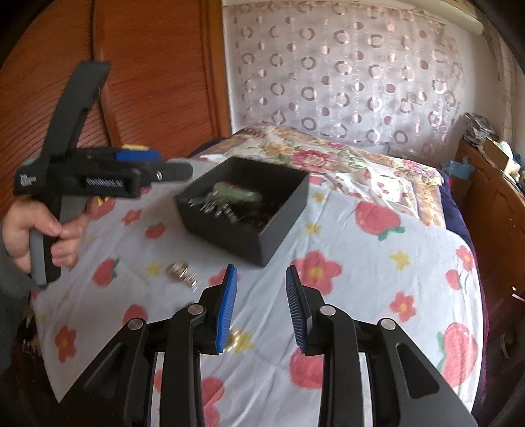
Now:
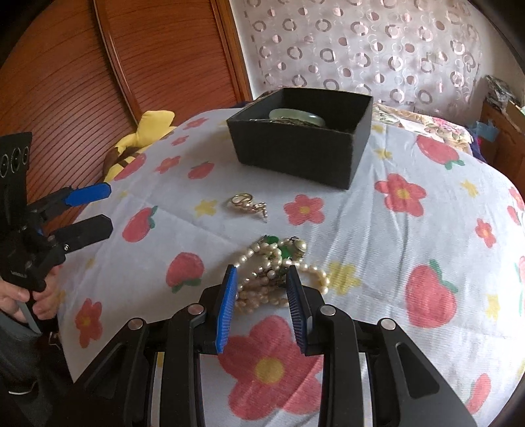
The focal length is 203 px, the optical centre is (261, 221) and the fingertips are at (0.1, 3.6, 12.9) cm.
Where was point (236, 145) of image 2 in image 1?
[181, 217]
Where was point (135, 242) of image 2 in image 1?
[101, 287]
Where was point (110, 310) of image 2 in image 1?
[83, 337]
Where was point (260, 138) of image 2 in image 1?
[195, 219]
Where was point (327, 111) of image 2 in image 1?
[266, 184]
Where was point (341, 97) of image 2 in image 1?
[280, 173]
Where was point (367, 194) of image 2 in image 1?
[280, 274]
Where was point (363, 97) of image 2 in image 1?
[299, 174]
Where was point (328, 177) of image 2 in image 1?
[250, 256]
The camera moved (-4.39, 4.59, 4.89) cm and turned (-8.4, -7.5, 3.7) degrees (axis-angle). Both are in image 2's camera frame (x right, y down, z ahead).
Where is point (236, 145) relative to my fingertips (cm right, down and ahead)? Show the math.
Match in image 1: (181, 217)
Lens distortion: too large to triangulate
Estimated depth ≈ 20.5 cm
Right of the camera ≈ -2.7 cm
Down from the camera ≈ -8.1 cm
From the fingertips = (right, down, depth) − fingertips = (-2.7, -8.1, 20.5) − (0.1, 3.6, 12.9) = (-2.8, -11.7, 7.6) cm
Between the fingers? no
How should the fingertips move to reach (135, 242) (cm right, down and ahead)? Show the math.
Match in image 1: (101, 287)
Lens distortion: too large to triangulate
Estimated depth ≈ 18.0 cm
Right of the camera ≈ -13.1 cm
Down from the camera ≈ 2.2 cm
From the fingertips = (right, down, depth) − fingertips = (-13.1, 2.2, 18.0) − (0.1, 3.6, 12.9) = (-13.2, -1.4, 5.1) cm
Between the fingers? no
